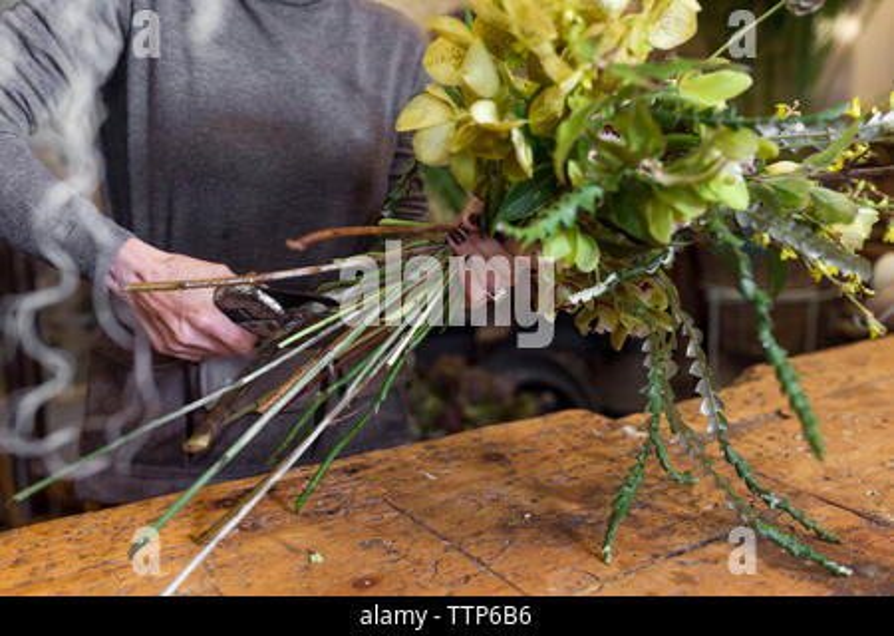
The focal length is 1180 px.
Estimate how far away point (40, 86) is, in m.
1.016
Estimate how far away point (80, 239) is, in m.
0.957
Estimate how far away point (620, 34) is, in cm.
74.0
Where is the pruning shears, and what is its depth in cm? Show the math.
Position in the image: (271, 309)
Edges: (215, 303), (330, 311)
Span in the image = √((330 - 215)² + (311 - 303)²) = 115 px
Physical span ≈ 8.5 cm
Distance = focal length · physical span / span in the image = 1180 · 8.5 / 115 = 87.2 cm
